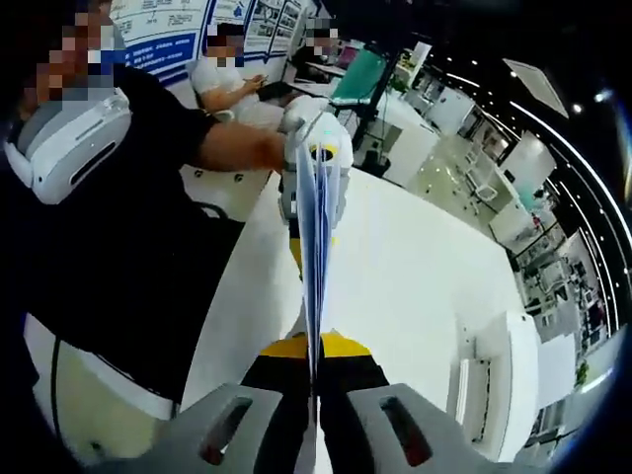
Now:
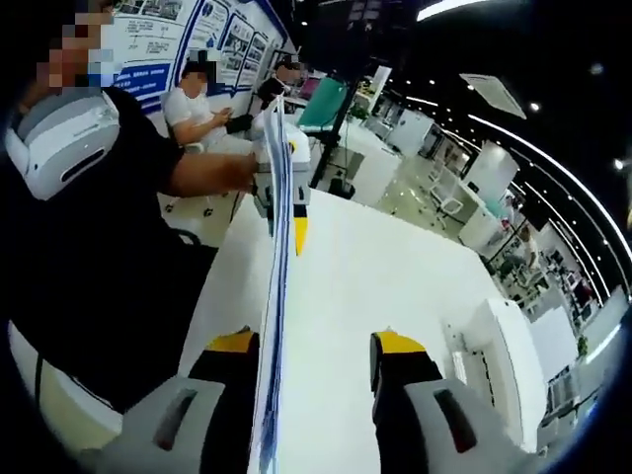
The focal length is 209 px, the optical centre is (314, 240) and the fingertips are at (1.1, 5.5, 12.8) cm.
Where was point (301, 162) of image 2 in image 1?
[340, 166]
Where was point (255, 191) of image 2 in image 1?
[281, 189]
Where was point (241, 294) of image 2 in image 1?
[267, 282]
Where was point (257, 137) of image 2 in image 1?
[288, 131]
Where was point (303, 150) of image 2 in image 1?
[343, 155]
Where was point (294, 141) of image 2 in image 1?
[331, 146]
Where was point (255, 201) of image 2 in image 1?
[279, 204]
